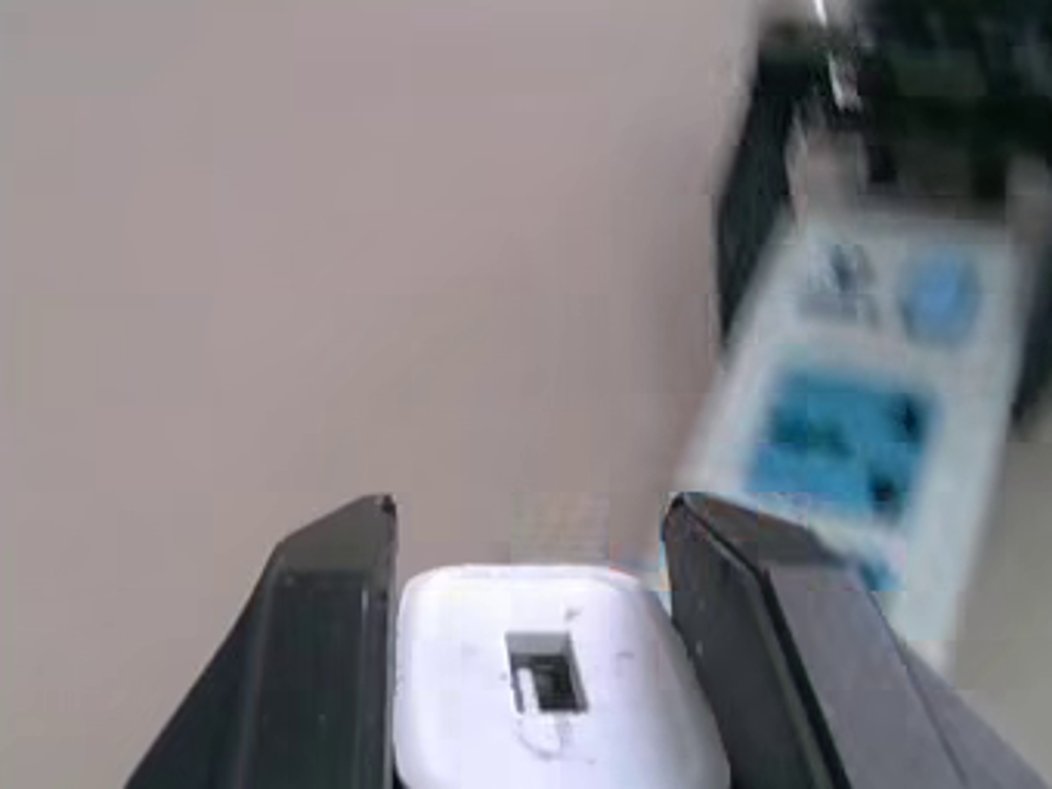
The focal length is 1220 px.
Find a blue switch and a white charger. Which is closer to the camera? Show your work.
Blue switch: pixel (945, 286), depth ≈ 25.8 cm
White charger: pixel (552, 722), depth ≈ 7.8 cm
Compare the depths: 7.8 < 25.8
Closer to the camera: white charger
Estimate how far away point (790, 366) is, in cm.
25.9
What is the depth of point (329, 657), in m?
0.074
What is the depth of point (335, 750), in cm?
6.7
